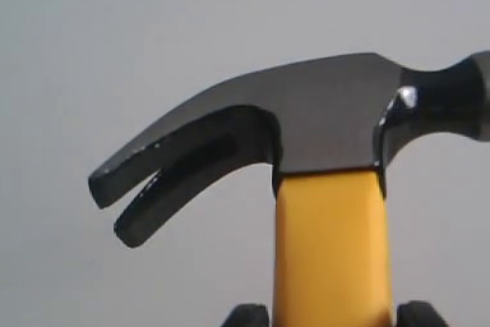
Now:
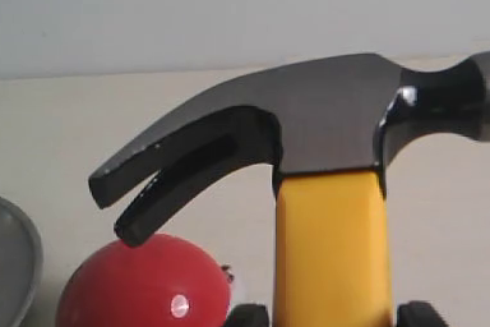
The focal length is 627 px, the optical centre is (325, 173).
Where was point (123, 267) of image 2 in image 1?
out of view
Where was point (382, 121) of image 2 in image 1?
moved
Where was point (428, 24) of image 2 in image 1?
hidden
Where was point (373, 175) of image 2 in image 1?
moved
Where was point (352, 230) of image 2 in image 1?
moved
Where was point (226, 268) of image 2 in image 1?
out of view
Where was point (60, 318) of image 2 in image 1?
out of view
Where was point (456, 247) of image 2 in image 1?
out of view
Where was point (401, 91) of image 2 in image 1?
moved
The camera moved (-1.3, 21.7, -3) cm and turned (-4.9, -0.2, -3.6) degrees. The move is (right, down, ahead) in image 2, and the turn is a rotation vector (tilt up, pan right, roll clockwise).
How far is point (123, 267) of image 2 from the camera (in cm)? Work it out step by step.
In image 1: out of view, so can't triangulate
Estimated depth ~ 32.4 cm
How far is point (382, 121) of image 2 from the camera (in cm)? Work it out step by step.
In image 1: it moved, so can't triangulate
Estimated depth ~ 11.8 cm
